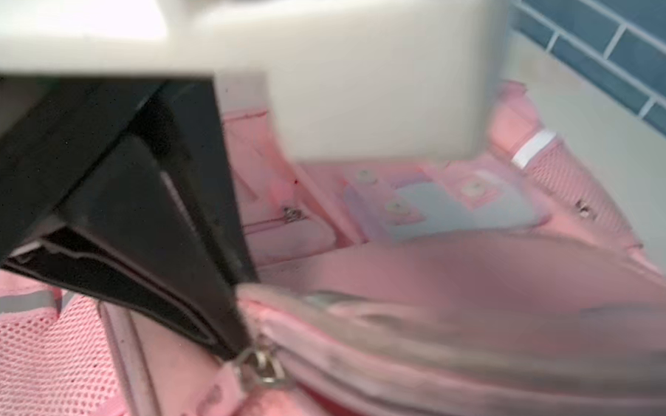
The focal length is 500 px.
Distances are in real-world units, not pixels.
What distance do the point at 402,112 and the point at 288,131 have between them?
0.012m

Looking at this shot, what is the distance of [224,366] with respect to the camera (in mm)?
120

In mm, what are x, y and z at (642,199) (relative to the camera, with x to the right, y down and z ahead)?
(253, -8, 460)

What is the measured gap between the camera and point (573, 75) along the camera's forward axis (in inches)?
22.37

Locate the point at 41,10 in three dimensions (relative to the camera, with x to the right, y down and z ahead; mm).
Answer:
(-34, -22, 54)

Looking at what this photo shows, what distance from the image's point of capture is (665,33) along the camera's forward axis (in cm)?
52.8

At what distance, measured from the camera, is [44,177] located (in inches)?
2.77

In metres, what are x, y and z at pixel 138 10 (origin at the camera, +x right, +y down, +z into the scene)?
(-0.021, -0.020, 0.051)

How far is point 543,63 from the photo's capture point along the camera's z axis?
1.909ft

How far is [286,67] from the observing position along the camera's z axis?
48 millimetres

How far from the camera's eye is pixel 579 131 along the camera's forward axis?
506 millimetres

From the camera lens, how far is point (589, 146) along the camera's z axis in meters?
0.494

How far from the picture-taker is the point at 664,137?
0.559 m
